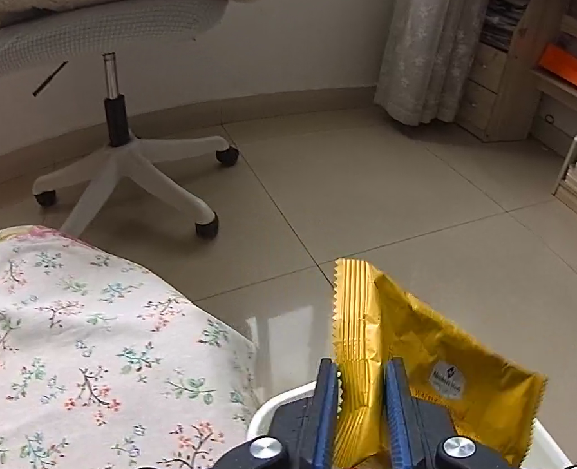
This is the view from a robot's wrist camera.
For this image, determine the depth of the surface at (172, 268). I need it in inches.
approx. 30.7 inches

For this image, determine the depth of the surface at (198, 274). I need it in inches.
approx. 30.4 inches

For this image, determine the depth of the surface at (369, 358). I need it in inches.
approx. 4.4 inches

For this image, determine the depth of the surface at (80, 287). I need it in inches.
approx. 16.3 inches

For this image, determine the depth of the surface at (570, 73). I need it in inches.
approx. 42.4 inches

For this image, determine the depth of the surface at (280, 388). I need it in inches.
approx. 22.9 inches

